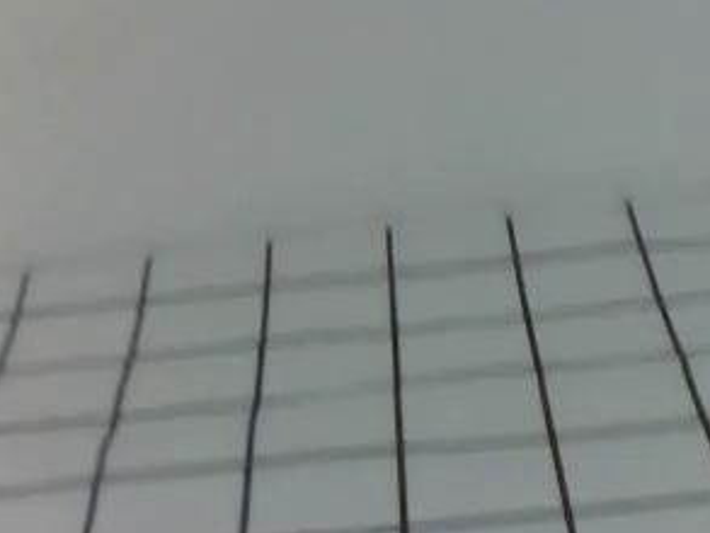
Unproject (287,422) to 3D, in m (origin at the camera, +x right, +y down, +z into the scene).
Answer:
(-0.023, 0.052, 0.491)

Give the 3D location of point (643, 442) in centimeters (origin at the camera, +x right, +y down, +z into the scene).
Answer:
(9.6, 5.8, 48.4)

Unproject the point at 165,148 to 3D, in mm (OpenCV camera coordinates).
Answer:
(-73, -45, 584)

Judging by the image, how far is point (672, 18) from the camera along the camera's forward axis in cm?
56.3

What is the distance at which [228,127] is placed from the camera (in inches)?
22.92

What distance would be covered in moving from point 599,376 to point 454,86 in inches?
5.18

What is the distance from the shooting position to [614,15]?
22.12 inches

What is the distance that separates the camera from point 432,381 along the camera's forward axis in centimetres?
51.9

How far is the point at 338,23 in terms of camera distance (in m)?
0.562

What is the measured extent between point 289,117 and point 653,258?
154 mm

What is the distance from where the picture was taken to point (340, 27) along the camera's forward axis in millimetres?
562

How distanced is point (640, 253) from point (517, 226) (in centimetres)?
5.5

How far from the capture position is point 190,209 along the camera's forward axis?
59.7cm

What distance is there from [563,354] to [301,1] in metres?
0.162

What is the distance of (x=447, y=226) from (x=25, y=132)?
6.80 inches

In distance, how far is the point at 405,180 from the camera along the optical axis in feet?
1.955

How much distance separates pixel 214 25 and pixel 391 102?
73 mm

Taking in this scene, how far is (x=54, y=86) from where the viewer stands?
570 mm
